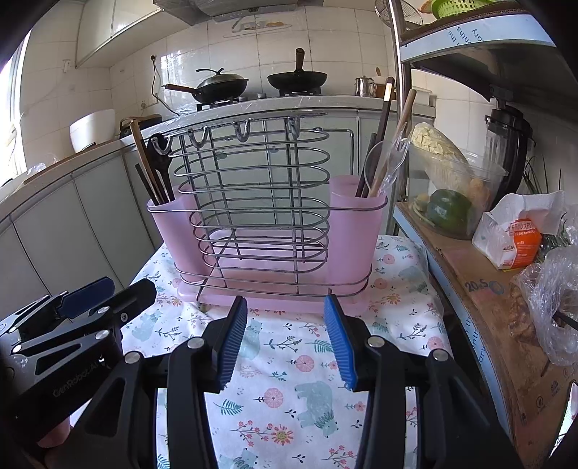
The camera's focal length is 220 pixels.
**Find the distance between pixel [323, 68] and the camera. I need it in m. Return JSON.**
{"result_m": 1.051}

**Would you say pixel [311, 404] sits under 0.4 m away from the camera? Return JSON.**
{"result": true}

